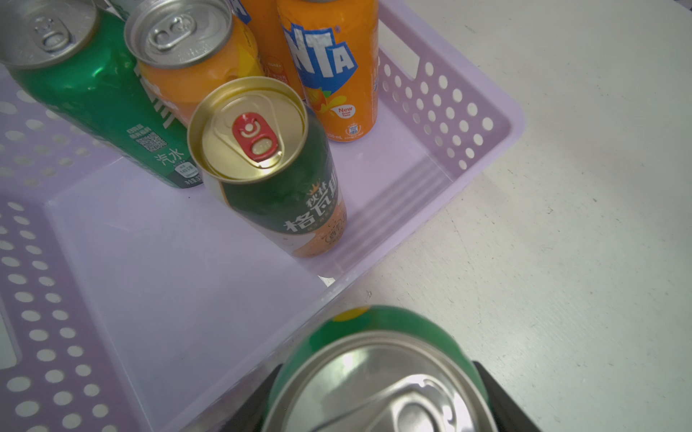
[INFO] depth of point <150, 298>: 0.204 m
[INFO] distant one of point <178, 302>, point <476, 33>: point <476, 33>
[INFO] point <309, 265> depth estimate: 0.211 m
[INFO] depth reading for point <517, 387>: 0.187 m
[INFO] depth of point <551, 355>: 0.193 m
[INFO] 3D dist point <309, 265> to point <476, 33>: 0.314 m
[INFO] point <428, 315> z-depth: 0.201 m
